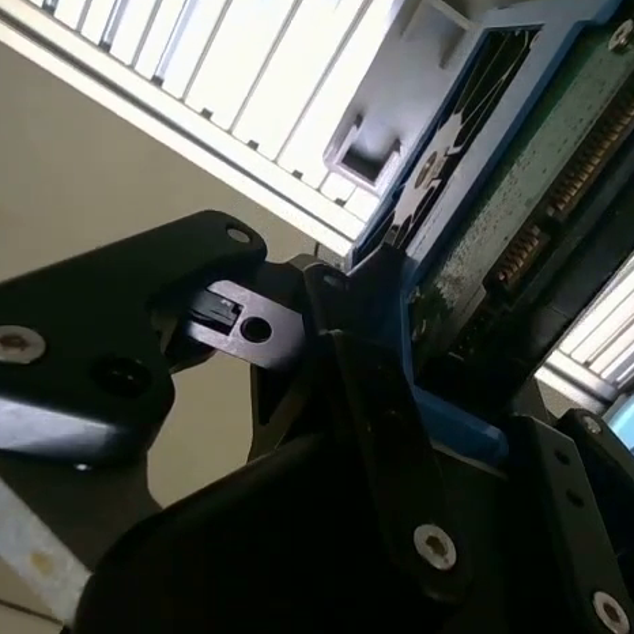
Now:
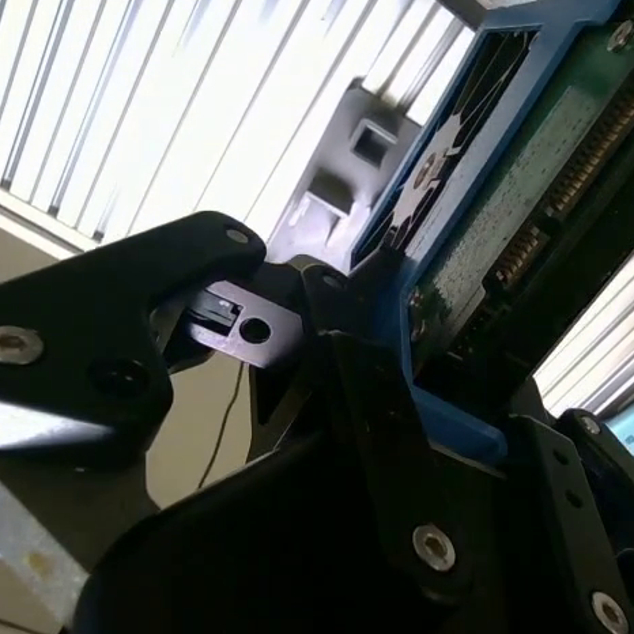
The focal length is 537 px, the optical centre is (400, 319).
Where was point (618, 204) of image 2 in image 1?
moved
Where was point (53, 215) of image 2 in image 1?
[106, 50]
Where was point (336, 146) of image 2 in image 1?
out of view
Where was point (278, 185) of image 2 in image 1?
[379, 8]
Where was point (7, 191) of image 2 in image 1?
[51, 16]
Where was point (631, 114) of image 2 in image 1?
moved
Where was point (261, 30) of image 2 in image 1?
out of view
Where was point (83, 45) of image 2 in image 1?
out of view
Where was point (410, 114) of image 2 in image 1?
out of view
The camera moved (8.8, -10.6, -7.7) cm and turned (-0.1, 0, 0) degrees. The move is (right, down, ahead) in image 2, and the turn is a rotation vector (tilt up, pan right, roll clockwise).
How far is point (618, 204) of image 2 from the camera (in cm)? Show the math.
Same point in image 1: it moved, so can't triangulate
Estimated depth ≈ 9.6 cm
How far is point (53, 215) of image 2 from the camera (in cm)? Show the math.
Same point in image 1: (106, 50)
Lens distortion: small
Without the rotation = (106, 50) rotated by (0.1, 0, 0) degrees = (106, 49)
Shift in y = 49 - 215 = -166 px
Pixels from centre = 49 - 319 = -270 px
Depth = (focal length * move down - pixels from centre * move ahead) / shift = (537 * (-10.6) - (-270) * (-7.7)) / (-166) = (-5692.2 - 2079) / (-166) = -7771.2 / (-166) = 46.8 cm
